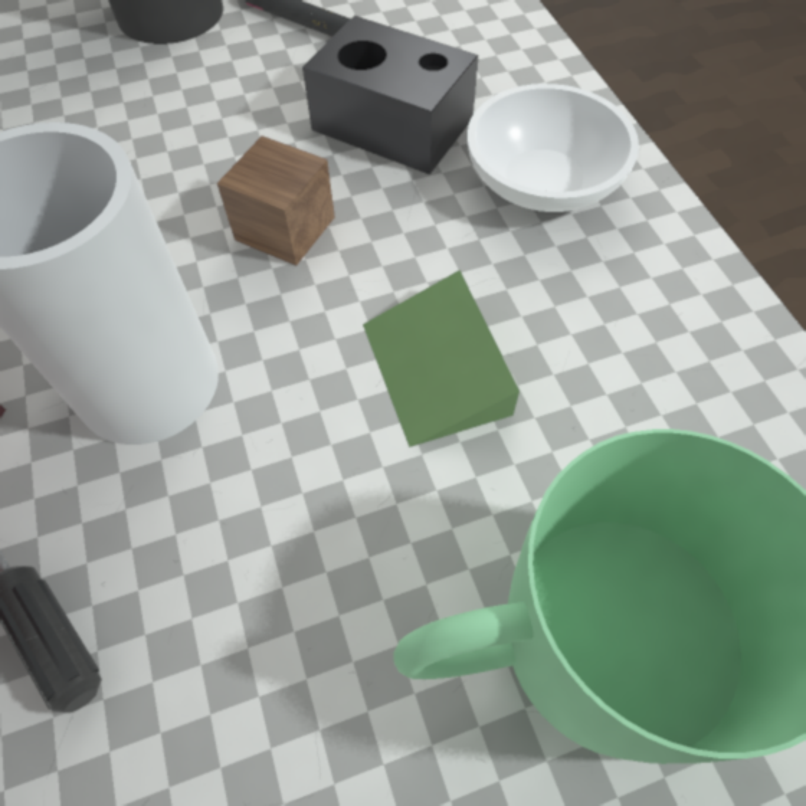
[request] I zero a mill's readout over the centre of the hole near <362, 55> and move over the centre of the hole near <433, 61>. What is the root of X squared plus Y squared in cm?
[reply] 3.7
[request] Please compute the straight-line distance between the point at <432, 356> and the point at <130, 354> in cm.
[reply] 12.1
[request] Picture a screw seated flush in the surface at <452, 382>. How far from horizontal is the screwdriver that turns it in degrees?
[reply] 67
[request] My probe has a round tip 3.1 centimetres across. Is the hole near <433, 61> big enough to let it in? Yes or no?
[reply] No.
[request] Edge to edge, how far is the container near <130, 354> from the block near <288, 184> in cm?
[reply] 5.5
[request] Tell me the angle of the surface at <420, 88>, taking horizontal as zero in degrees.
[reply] 0
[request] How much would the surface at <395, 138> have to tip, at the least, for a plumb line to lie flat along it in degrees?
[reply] 0
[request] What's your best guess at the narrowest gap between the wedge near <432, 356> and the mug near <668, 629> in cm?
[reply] 5.3
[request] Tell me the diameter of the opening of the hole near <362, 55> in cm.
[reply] 2.6
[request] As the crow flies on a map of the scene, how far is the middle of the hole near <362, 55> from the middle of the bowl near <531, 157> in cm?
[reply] 10.6
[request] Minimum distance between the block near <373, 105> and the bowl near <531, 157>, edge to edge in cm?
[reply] 1.2
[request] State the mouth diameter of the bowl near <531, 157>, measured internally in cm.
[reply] 7.6
